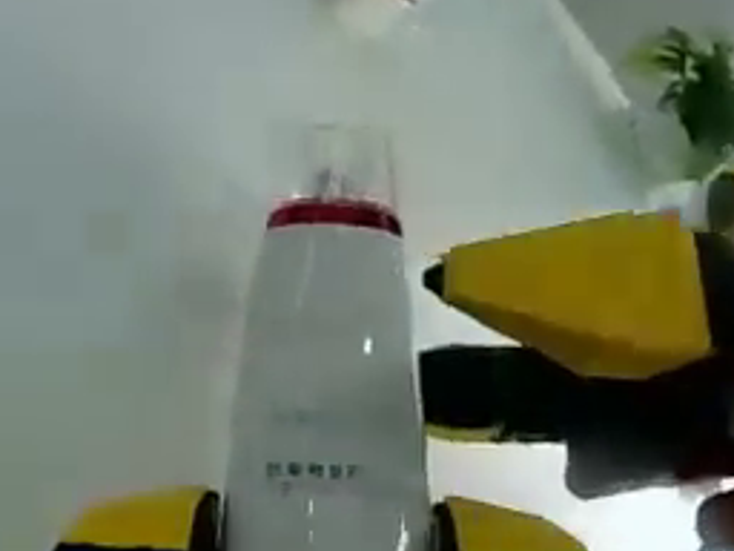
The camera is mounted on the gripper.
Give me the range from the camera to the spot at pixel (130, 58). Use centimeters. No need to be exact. Approx. 17 centimeters
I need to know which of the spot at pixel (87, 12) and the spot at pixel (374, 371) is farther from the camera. The spot at pixel (87, 12)
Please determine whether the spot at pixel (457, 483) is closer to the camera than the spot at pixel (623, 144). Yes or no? Yes
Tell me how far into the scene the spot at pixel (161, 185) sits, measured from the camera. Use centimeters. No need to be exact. Approx. 16 centimeters
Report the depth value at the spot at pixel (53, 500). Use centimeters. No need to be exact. Approx. 11 centimeters
